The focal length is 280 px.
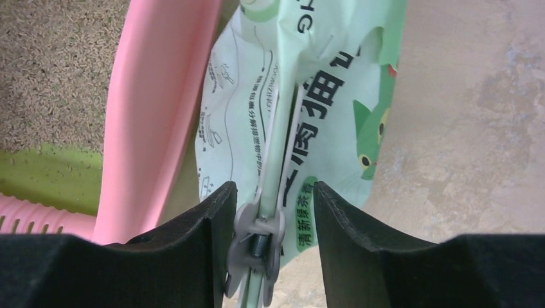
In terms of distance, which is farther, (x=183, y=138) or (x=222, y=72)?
(x=183, y=138)

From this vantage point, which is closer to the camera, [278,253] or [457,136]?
[278,253]

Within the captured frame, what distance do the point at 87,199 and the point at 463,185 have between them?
44.5cm

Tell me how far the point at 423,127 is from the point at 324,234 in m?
0.276

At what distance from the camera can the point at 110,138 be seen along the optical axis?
183 mm

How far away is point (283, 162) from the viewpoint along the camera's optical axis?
0.121 meters

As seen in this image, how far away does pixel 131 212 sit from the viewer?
218 mm

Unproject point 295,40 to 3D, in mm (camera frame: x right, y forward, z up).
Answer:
(7, 106, 45)

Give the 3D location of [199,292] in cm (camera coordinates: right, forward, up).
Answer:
(-2.2, 7.7, -3.7)

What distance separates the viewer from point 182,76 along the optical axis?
8.32 inches

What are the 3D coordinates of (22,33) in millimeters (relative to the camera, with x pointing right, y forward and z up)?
(-270, 293, 133)

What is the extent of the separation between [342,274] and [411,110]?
0.295m

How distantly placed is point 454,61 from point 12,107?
1.628 ft

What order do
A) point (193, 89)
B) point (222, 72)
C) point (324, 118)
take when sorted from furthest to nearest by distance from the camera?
1. point (193, 89)
2. point (222, 72)
3. point (324, 118)

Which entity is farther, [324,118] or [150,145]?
[150,145]

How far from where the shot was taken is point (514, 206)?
342 mm

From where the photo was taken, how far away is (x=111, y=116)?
176 millimetres

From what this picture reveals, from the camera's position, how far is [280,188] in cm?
12.3

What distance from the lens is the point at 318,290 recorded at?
0.343 meters

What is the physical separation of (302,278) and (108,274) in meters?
0.330

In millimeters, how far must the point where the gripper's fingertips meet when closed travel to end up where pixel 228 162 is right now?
50

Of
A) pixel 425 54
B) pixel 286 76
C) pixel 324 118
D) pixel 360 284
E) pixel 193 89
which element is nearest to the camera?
pixel 360 284

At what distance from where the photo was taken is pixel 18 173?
0.307 metres

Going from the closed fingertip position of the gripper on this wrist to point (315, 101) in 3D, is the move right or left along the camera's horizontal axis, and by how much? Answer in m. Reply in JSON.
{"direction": "right", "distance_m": 0.023}

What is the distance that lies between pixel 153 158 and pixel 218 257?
14.0cm

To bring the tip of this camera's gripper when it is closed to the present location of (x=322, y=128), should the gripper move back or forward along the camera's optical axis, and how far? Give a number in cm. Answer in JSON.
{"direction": "forward", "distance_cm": 1.9}

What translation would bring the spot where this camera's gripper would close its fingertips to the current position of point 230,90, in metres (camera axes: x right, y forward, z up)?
(-0.029, 0.031, 0.060)
